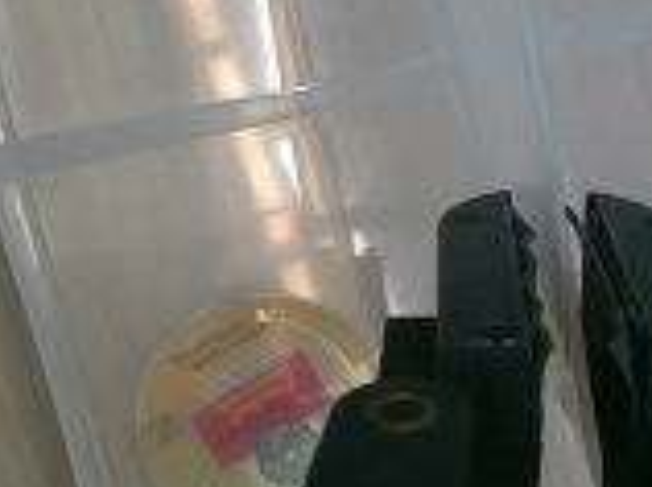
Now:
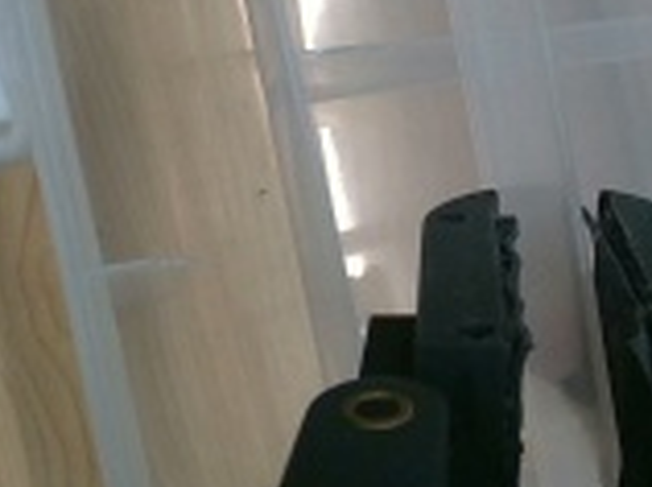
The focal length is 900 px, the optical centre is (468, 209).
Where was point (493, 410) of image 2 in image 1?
on the gripper
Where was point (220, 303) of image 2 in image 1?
out of view
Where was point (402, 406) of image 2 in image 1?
on the gripper
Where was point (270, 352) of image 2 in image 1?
out of view
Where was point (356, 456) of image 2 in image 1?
on the gripper
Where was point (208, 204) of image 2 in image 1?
out of view
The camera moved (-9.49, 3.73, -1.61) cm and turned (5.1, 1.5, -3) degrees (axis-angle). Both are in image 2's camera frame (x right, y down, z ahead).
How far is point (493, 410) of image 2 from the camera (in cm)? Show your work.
Same point in image 1: it moves with the camera, so can't triangulate
Estimated depth: about 7.9 cm
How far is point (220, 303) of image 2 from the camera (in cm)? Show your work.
Same point in image 1: out of view, so can't triangulate
Estimated depth: about 25.5 cm
